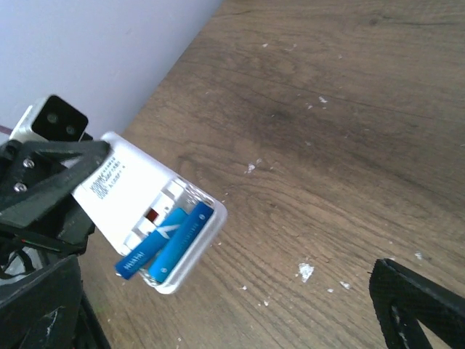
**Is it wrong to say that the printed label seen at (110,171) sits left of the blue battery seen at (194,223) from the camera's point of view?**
No.

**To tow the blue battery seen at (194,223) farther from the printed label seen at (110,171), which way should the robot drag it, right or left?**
Right.

